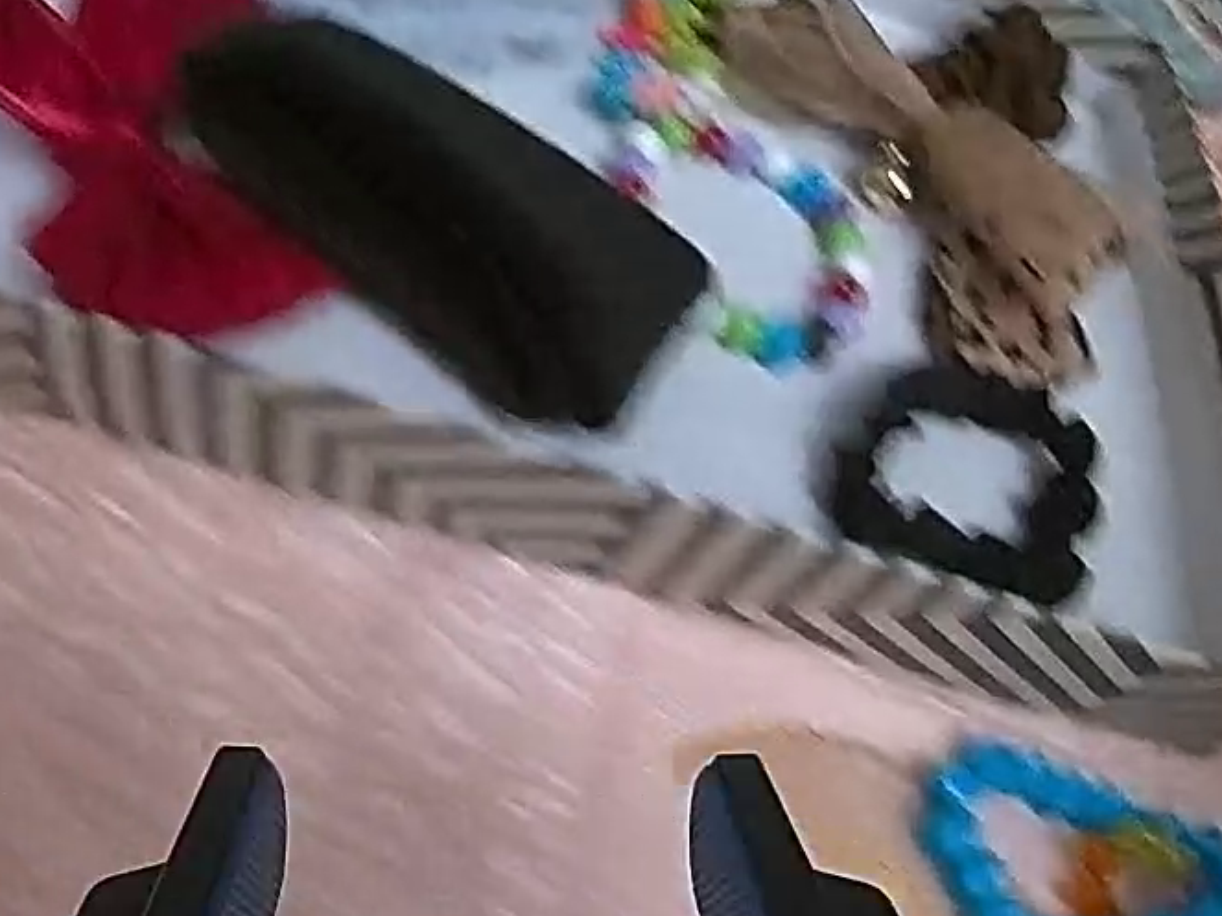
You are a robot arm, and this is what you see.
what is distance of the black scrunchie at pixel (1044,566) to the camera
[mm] 213
